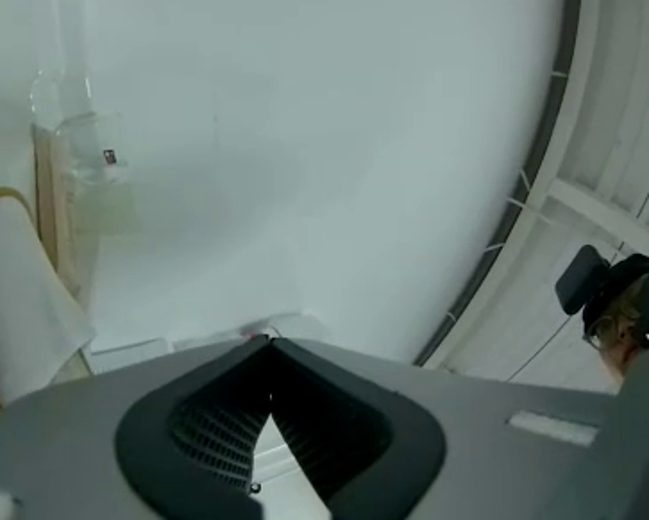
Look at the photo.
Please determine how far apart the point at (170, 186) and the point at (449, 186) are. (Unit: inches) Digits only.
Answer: 36.1
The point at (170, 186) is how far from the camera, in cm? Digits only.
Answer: 42.6
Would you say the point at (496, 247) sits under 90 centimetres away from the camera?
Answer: no
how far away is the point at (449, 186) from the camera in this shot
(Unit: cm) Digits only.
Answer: 94.8
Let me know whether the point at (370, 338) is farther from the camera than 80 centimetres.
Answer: yes
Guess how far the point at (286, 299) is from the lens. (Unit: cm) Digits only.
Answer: 82.9
